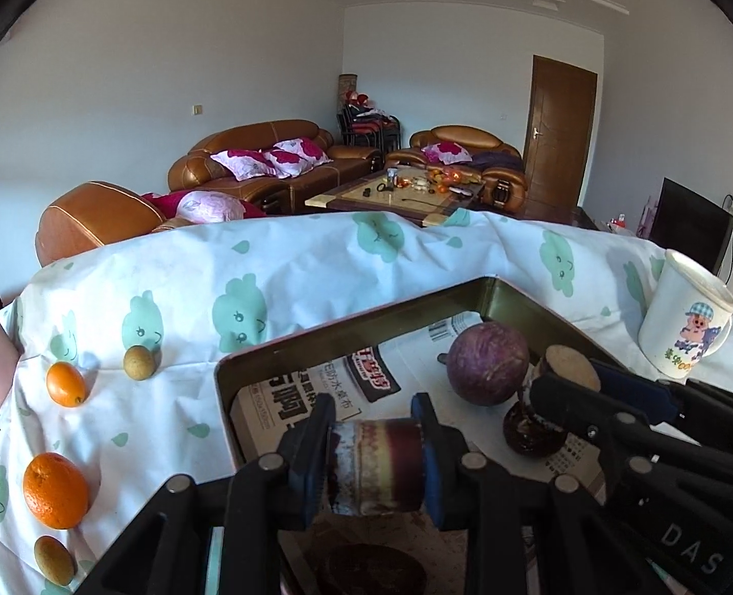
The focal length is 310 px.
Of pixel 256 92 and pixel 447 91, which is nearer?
pixel 256 92

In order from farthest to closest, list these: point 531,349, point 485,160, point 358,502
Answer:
point 485,160 > point 531,349 > point 358,502

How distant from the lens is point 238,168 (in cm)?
201.5

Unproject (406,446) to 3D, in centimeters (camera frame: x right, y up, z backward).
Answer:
(1.2, -4.5, -8.6)

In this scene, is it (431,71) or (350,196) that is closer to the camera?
(350,196)

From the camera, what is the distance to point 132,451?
0.131 m

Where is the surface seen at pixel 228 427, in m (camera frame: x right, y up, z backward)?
(-0.059, -0.054, -0.115)

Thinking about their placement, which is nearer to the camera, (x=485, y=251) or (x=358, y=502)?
(x=358, y=502)

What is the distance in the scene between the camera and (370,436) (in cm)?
8.8

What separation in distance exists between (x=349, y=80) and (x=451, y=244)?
4.670 meters

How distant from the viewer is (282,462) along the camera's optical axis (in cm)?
7.4

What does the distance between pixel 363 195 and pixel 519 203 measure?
6.816ft

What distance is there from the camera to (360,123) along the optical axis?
3.536m

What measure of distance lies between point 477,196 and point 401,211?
0.775 metres

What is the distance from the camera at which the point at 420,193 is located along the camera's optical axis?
1746 millimetres

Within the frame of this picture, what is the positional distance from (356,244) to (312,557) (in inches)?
8.14

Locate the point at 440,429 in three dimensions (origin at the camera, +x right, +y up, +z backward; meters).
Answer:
(0.023, -0.041, -0.089)

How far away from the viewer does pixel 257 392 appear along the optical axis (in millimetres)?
164

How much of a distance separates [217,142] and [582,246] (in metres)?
2.711

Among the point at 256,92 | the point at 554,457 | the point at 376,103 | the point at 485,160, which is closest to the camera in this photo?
the point at 554,457

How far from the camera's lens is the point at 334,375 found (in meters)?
0.184

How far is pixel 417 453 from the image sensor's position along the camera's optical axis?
8.6 cm

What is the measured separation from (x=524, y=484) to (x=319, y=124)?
4329 millimetres
